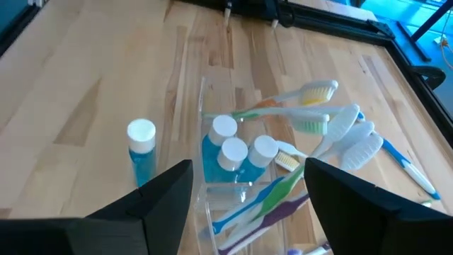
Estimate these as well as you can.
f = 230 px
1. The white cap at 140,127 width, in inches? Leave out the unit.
0.8
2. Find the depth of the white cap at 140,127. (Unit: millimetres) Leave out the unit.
186
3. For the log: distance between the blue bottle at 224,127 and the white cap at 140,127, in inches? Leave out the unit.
2.7
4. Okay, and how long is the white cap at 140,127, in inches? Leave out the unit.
1.2
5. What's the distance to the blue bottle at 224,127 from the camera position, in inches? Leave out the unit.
7.9
